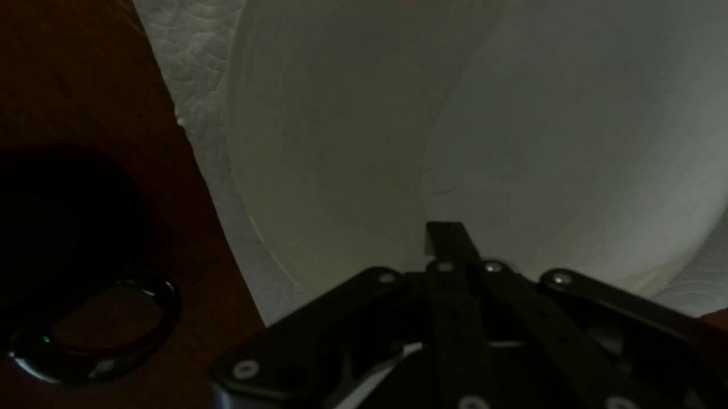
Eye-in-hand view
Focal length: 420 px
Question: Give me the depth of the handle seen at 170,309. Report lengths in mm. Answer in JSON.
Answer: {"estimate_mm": 204}

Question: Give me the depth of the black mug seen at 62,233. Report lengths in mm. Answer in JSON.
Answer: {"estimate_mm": 175}

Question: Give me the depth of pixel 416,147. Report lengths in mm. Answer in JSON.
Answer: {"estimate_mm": 202}

